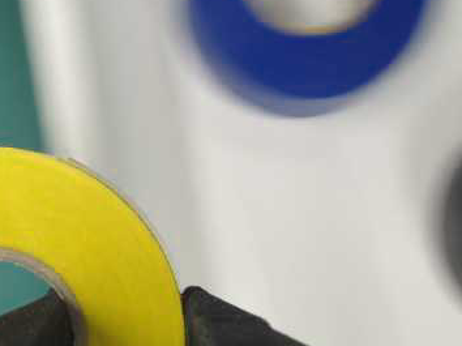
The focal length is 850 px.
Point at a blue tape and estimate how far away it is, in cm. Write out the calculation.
Location: (291, 73)
Endpoints: (196, 37), (410, 37)
Size in the image = 410 - 196 = 214 px
Real size ≈ 6.2 cm
Depth = focal length · real size / size in the image = 850 · 6.2 / 214 = 24.6 cm
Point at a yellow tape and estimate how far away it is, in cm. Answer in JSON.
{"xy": [26, 204], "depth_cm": 14.1}
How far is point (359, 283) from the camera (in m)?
0.258
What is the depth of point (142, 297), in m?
0.144
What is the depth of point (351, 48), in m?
0.243
